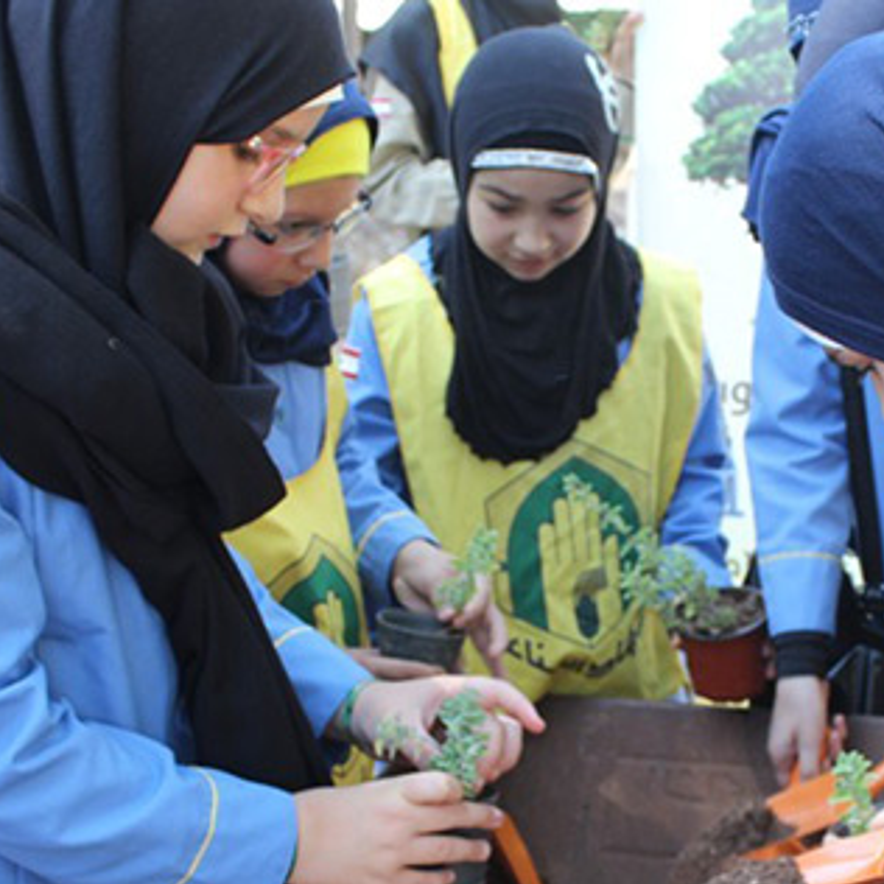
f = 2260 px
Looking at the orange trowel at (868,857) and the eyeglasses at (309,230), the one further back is the eyeglasses.
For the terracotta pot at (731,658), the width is 0.09 m.
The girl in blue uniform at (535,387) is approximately 0.37 m in width.
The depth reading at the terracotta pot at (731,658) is 2.11 m.
